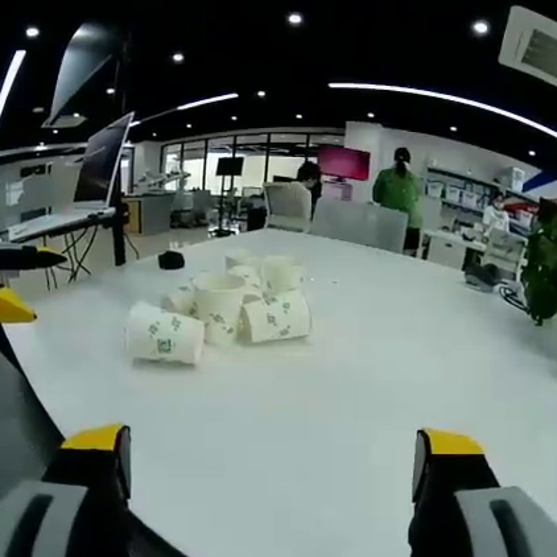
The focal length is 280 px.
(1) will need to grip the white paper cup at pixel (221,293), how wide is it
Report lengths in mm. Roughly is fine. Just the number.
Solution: 55
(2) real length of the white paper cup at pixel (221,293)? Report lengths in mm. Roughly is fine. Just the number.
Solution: 95
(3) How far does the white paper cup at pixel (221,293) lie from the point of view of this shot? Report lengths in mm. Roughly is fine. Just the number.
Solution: 338
